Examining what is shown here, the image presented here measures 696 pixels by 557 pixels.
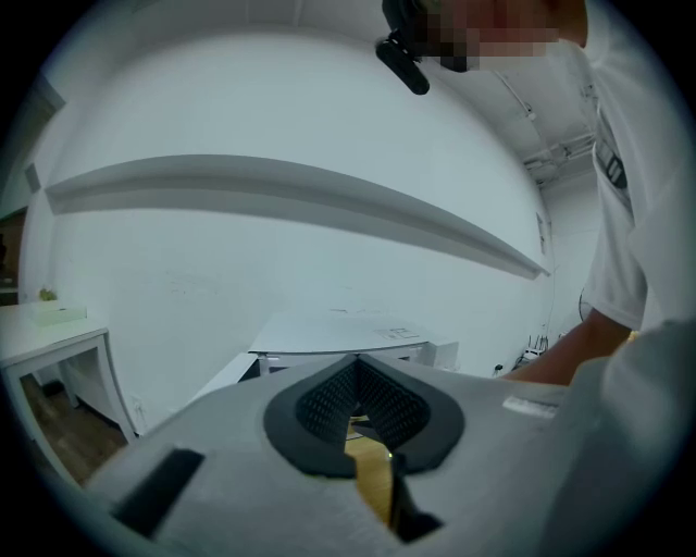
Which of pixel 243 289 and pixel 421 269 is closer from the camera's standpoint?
pixel 243 289

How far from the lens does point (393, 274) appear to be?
77.6 centimetres

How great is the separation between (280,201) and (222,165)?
0.277 meters

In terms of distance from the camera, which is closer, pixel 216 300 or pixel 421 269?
pixel 216 300

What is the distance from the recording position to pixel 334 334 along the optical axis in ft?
1.197

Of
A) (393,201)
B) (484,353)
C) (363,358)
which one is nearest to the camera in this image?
(363,358)

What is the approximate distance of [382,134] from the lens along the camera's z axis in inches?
23.69

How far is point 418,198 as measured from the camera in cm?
64.4

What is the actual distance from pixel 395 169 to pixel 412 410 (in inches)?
30.56

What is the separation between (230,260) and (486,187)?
1575mm

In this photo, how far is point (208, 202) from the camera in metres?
0.527

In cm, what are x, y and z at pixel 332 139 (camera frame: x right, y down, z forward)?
(-7.1, -53.7, 52.8)

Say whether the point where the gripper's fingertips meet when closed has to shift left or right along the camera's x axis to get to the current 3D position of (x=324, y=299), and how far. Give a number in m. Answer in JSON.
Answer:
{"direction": "left", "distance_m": 0.116}

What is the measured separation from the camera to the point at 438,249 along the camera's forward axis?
87.4 centimetres

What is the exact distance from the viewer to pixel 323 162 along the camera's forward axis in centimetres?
51.5

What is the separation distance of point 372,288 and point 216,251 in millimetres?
679

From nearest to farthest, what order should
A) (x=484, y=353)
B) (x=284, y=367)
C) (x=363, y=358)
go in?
(x=363, y=358)
(x=284, y=367)
(x=484, y=353)

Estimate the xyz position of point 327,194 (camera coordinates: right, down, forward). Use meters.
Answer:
(-0.100, -0.370, 0.679)

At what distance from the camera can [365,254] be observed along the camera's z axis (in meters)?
0.732

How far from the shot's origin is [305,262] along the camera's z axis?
652 millimetres

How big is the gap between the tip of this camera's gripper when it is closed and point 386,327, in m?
0.364

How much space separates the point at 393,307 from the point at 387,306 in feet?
0.104

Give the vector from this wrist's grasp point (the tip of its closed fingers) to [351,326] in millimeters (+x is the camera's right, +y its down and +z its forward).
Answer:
(-4, 86, 340)

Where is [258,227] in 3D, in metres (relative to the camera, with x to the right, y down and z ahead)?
(-0.371, -0.200, 0.596)

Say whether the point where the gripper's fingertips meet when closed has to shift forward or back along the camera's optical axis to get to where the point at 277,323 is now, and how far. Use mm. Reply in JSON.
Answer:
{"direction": "forward", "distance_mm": 287}

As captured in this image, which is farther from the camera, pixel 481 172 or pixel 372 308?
pixel 481 172

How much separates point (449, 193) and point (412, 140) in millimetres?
327
